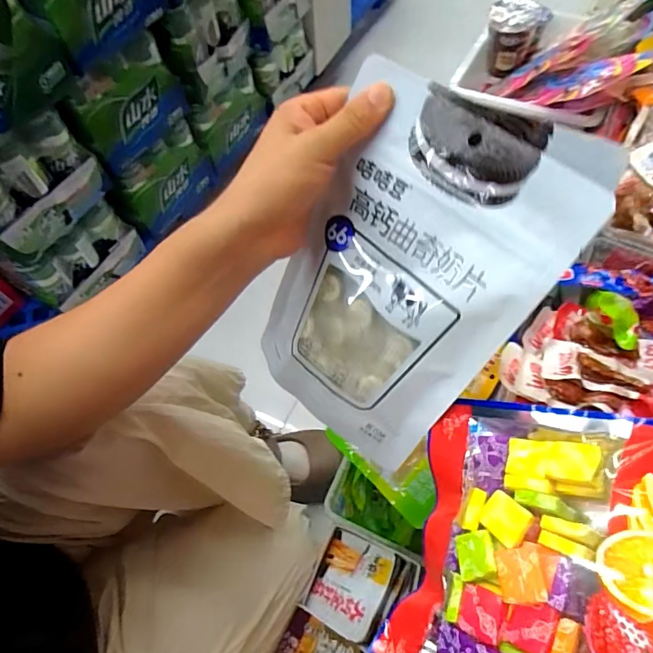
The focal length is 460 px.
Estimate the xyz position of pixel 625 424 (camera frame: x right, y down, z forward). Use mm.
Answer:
(151, 50, 233)

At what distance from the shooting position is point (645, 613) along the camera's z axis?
18.3cm

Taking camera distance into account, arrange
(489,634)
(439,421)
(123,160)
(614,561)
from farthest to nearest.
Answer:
(123,160) → (439,421) → (489,634) → (614,561)

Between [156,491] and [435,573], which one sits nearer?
[435,573]

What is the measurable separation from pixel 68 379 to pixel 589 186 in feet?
1.064

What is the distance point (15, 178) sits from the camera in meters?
0.659

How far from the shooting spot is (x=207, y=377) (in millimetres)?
457

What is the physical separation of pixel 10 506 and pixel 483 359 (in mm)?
396

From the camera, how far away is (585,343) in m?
0.552

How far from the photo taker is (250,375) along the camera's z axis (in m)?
1.296

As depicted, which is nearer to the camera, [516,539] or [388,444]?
[516,539]

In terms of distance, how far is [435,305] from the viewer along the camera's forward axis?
0.918ft

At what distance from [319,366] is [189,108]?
2.434ft

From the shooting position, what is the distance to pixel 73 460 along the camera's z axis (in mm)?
350

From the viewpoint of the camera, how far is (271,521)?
0.506 metres

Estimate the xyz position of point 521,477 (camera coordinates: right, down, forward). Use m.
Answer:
(0.103, 0.080, 0.243)

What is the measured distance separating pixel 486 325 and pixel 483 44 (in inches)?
35.69

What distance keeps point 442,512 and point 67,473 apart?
28.2cm

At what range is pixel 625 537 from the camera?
0.198 m

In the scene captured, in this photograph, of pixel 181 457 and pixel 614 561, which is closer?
pixel 614 561

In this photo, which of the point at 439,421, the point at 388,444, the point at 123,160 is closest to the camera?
the point at 439,421

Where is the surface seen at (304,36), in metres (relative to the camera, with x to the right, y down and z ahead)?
(-0.052, -0.691, 1.096)

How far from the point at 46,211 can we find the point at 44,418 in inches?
20.31
